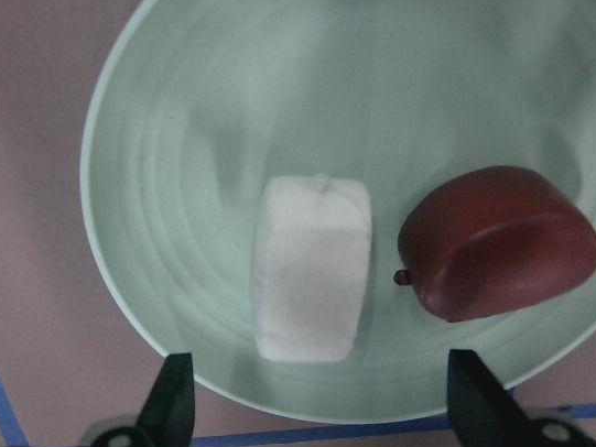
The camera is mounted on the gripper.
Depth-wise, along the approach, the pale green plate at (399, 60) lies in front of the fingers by 0.020 meters.
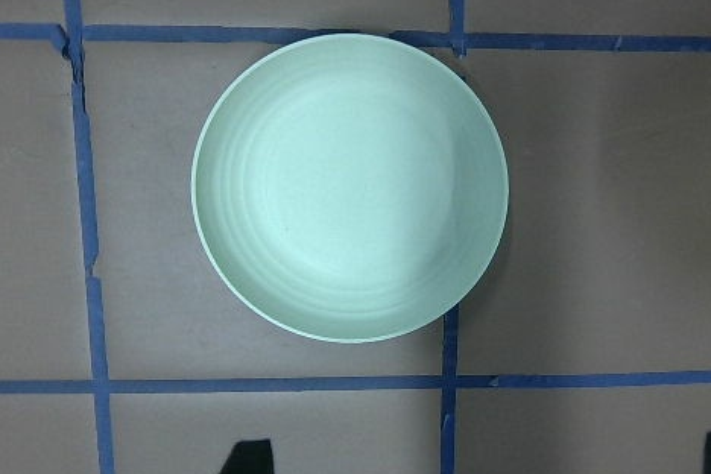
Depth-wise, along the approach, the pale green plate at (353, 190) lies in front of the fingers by 0.317 meters.
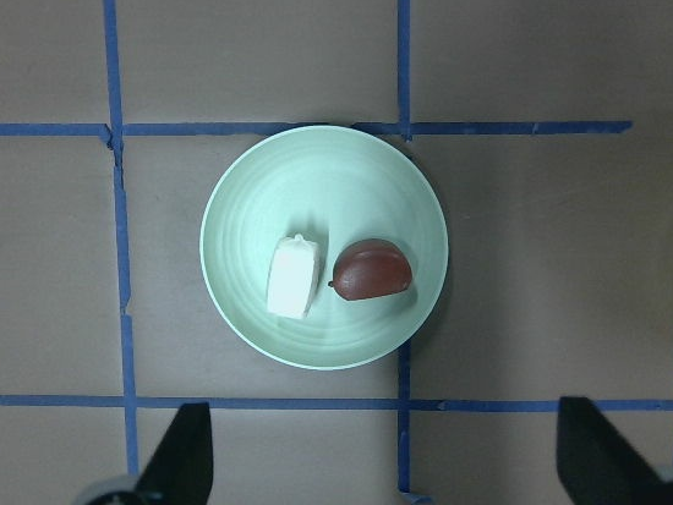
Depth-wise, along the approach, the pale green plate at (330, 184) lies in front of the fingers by 0.323 meters.
